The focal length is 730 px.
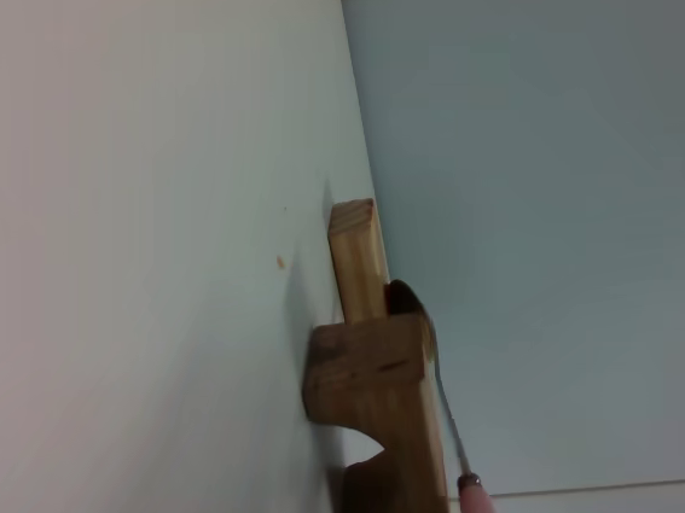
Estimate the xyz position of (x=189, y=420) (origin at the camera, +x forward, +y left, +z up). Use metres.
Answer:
(0.102, 0.021, -0.023)

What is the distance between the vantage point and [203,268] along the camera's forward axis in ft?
0.381

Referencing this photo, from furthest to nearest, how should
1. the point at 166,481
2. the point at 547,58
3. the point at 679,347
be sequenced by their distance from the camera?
the point at 679,347, the point at 547,58, the point at 166,481

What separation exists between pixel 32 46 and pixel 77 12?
0.043 feet

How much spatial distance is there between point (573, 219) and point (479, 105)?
4.04 inches

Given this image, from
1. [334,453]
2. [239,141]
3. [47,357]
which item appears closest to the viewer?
[47,357]

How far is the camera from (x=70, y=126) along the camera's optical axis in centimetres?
8.1

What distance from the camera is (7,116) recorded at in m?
0.069

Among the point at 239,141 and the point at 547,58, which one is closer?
the point at 239,141

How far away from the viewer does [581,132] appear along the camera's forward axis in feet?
1.554

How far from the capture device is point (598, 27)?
0.447 meters

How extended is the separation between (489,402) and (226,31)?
46.1 centimetres

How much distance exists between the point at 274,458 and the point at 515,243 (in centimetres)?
39.3

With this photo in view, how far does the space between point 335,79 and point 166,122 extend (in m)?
0.250

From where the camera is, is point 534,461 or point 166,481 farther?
point 534,461

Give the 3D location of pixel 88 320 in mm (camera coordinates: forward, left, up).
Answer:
(79, 27, -7)

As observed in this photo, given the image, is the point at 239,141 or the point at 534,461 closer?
the point at 239,141

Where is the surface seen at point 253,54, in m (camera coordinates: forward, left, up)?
(0.175, 0.021, 0.048)

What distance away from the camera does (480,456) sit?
0.583 metres

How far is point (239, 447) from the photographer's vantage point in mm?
122

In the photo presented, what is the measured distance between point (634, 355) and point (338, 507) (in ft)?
1.304

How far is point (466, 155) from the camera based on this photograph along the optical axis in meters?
0.486

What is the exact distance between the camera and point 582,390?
552mm
